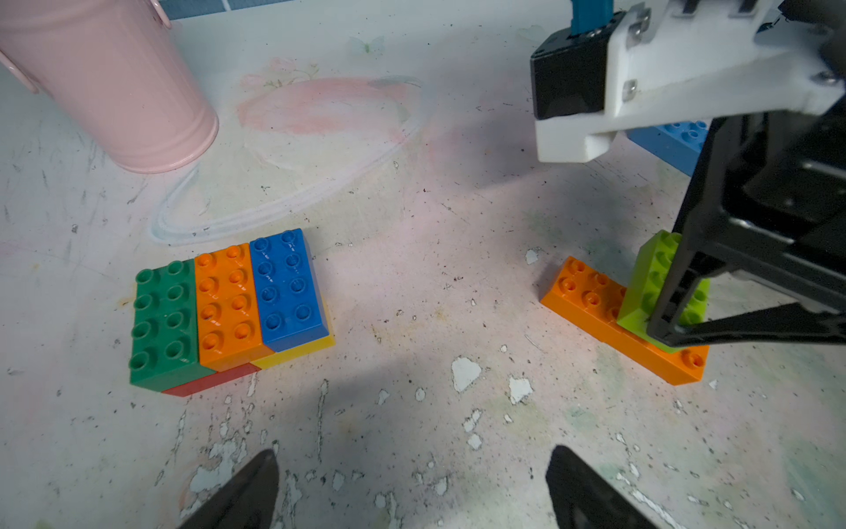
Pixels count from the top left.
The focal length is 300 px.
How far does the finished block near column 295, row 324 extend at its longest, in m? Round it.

0.07

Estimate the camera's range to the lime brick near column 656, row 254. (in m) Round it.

0.17

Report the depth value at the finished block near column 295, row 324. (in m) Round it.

0.16

